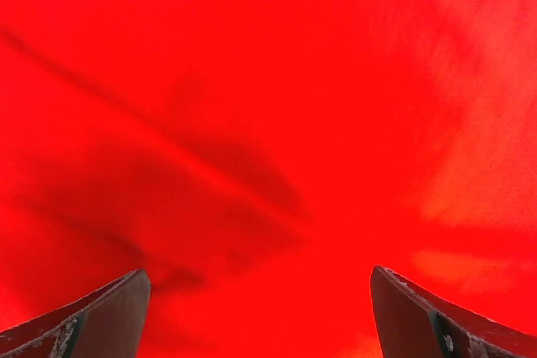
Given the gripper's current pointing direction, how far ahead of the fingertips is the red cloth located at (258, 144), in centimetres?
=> ~4.7 cm
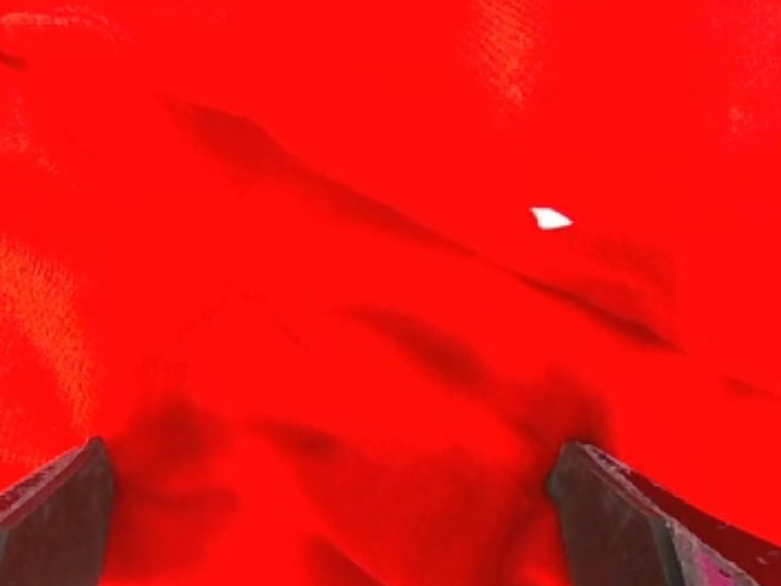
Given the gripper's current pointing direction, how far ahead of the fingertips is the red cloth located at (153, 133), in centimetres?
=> ~3.7 cm
